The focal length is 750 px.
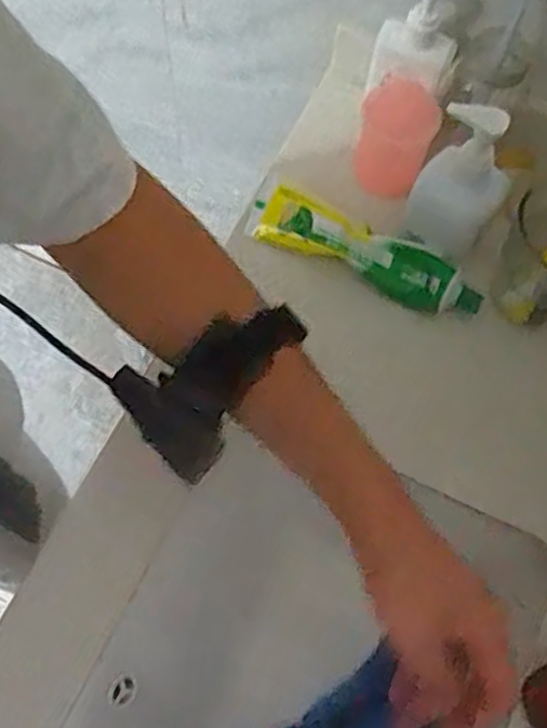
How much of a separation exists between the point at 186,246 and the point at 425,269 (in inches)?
10.34

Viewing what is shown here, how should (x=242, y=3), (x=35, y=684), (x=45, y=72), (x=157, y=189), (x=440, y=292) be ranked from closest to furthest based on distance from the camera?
(x=45, y=72) → (x=157, y=189) → (x=35, y=684) → (x=440, y=292) → (x=242, y=3)

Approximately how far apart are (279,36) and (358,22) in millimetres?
87

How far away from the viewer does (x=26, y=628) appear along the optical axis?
0.522 meters

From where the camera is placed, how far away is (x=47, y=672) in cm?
51.9

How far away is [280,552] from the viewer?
53.4cm

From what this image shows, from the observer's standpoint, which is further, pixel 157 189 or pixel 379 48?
pixel 379 48

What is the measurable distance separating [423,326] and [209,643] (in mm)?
299

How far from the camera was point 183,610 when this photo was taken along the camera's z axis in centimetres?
54.2

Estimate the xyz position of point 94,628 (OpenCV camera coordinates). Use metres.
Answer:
(-0.128, 0.189, 0.531)

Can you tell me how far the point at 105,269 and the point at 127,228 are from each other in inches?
1.10

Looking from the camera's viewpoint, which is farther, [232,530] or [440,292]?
[440,292]

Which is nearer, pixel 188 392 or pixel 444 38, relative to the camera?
pixel 188 392

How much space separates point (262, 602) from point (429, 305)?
0.879 ft

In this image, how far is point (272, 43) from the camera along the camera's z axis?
0.713m

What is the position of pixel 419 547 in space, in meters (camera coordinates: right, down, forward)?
(0.077, 0.097, 0.389)

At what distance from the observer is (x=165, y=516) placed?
537 millimetres

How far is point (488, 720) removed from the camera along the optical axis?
37.8 cm

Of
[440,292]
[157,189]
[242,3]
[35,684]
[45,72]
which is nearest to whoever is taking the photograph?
[45,72]

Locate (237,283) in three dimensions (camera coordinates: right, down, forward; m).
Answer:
(-0.019, -0.042, 0.392)

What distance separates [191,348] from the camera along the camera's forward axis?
0.399m

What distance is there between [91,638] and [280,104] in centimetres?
55.0

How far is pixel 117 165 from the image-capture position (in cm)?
36.3
